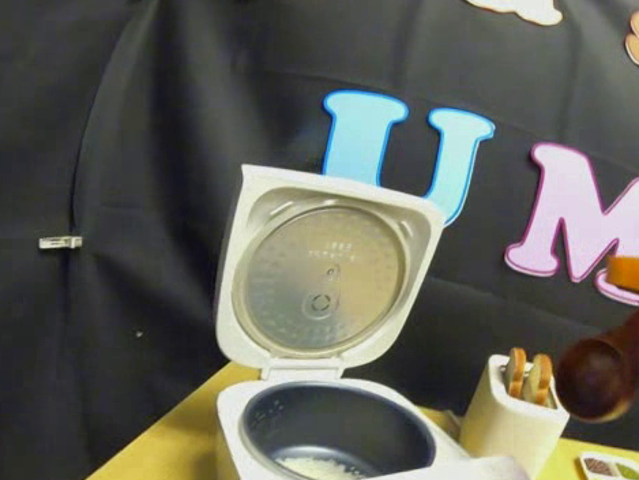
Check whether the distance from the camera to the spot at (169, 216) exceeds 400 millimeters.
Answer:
Yes
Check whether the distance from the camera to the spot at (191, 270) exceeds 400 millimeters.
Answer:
Yes
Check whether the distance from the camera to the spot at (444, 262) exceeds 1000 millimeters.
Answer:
No
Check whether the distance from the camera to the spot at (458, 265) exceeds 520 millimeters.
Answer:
Yes
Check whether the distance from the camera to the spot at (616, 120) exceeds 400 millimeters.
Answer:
Yes
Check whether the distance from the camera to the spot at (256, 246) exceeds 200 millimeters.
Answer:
Yes
